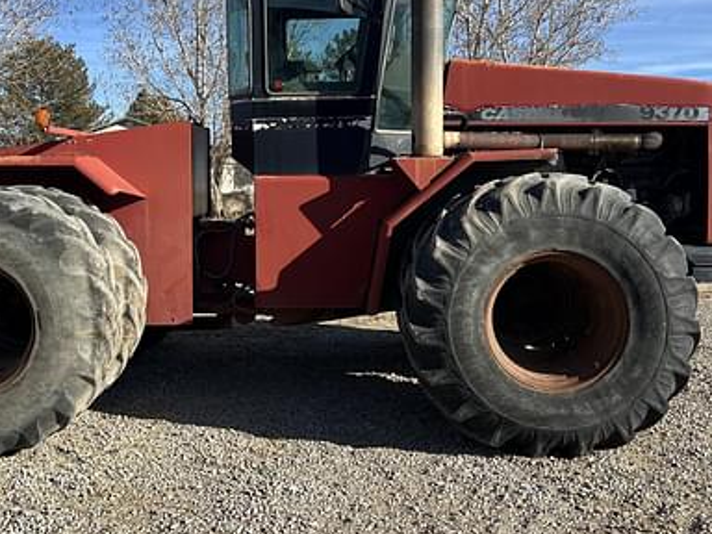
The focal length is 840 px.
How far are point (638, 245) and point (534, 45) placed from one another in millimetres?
19657

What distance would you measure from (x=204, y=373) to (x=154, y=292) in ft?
3.97

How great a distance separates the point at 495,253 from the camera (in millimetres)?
4131

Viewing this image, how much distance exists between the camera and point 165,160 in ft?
15.5

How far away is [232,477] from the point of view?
3.85m

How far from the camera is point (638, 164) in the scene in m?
5.31

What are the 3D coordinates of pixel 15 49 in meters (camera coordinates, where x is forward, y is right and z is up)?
(20.07, -8.39, 5.37)

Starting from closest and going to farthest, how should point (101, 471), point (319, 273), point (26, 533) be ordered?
point (26, 533)
point (101, 471)
point (319, 273)

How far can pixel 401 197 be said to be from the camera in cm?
465

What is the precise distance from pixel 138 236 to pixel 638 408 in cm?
278

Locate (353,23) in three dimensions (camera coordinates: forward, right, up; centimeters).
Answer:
(478, -2, 141)

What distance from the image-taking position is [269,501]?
359cm

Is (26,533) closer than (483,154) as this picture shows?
Yes

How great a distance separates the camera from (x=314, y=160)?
488cm

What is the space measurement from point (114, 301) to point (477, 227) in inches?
72.1

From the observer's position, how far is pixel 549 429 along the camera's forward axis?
411 centimetres

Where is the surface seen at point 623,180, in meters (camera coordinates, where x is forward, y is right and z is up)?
(5.39, 1.69, 0.55)

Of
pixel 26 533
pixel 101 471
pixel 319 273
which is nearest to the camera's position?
pixel 26 533

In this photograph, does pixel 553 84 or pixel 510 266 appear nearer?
pixel 510 266

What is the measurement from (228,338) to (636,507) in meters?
4.10

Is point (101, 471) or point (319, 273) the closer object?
point (101, 471)

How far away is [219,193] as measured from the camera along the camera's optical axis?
585cm

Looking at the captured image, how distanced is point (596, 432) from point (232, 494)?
1753mm
